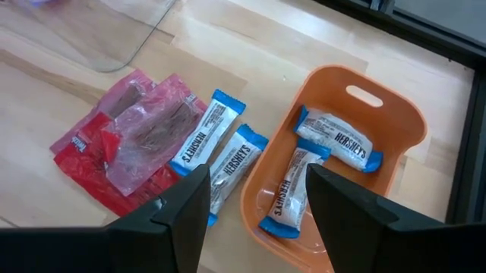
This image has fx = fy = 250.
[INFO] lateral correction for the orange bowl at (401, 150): Right
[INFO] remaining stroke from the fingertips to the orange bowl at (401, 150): 3.7 in
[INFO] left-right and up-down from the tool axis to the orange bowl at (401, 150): Right: 4.9 in and down: 1.2 in
